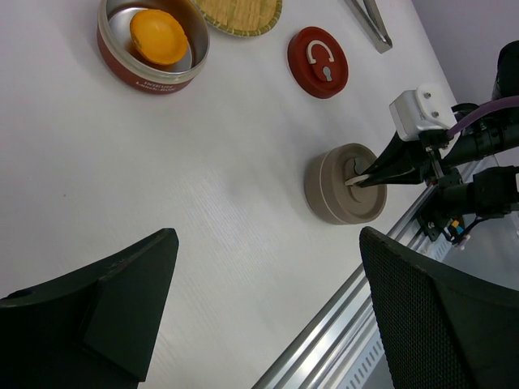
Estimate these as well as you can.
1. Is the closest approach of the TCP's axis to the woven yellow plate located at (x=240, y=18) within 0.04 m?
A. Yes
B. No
B
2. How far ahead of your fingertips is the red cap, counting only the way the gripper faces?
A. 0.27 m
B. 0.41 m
B
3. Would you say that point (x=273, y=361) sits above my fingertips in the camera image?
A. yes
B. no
B
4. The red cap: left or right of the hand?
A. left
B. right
B
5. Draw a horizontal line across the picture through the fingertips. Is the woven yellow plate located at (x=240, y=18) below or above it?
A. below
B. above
B
